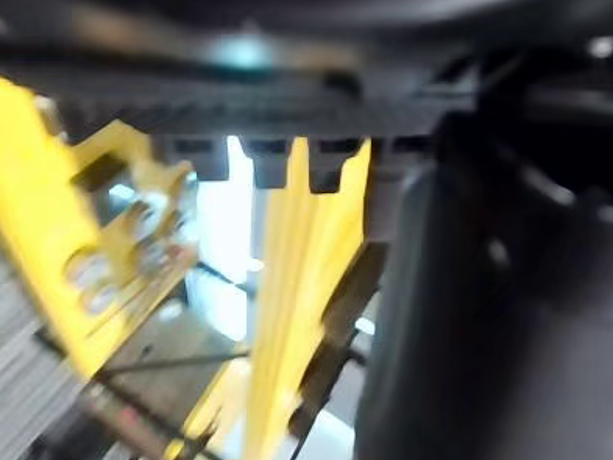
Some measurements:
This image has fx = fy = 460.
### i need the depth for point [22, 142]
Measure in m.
0.778 metres

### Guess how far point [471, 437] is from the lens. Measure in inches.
1.9 inches

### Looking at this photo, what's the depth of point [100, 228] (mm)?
1052 millimetres

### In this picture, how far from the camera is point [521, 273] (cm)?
4.1 centimetres

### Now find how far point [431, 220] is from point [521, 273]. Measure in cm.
1.1 centimetres

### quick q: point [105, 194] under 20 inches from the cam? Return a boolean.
false

